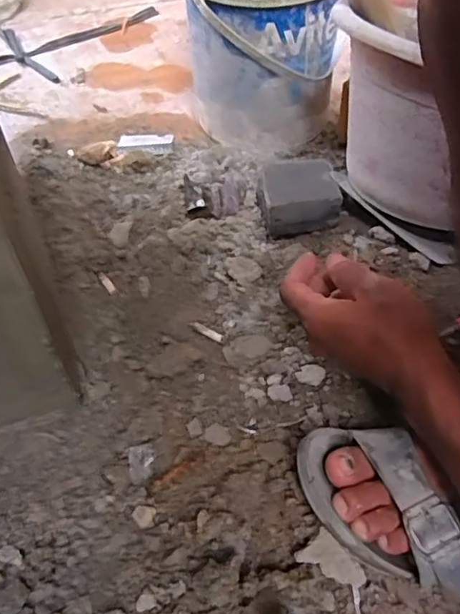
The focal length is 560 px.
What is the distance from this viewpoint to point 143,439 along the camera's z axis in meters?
0.452

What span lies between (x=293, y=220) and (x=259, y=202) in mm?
66

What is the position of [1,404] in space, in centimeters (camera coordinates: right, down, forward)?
(-17.3, 7.4, 43.6)

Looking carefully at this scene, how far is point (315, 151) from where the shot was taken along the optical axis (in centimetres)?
70.1

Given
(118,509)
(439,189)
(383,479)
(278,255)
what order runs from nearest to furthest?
(383,479), (118,509), (439,189), (278,255)

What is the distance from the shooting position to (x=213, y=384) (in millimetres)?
471

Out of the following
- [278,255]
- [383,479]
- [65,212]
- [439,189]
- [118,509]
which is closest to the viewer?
[383,479]

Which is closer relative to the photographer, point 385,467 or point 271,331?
point 385,467

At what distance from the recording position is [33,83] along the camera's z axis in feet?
2.639

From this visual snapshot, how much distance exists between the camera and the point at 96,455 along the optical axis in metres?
0.458

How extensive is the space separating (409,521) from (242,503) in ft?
0.355

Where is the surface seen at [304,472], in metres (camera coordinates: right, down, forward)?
(0.049, 0.108, 0.359)

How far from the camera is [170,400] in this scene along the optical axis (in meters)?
0.477

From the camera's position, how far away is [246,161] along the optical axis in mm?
664

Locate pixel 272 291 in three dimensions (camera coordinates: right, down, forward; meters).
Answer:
(0.041, -0.014, 0.528)

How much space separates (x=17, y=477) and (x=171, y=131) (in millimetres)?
478

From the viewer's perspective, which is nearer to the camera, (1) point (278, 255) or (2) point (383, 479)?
(2) point (383, 479)

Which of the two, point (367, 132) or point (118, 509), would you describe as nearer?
point (118, 509)

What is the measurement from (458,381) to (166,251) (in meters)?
0.329

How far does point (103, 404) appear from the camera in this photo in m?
0.494

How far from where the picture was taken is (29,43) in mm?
857

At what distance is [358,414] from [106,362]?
0.796 feet

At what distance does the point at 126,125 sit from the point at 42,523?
52.4 centimetres
